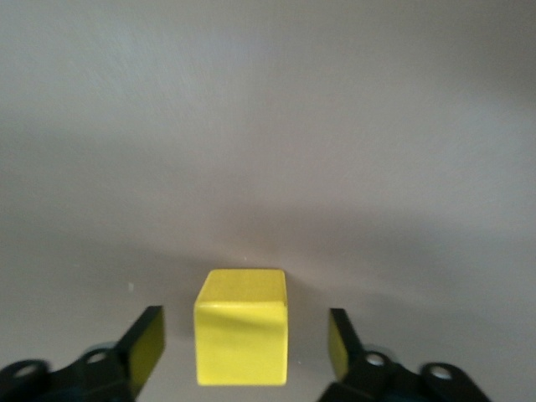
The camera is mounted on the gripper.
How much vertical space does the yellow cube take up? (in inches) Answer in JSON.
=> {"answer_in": 1.9}
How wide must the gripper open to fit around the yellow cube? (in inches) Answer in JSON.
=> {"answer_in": 1.9}
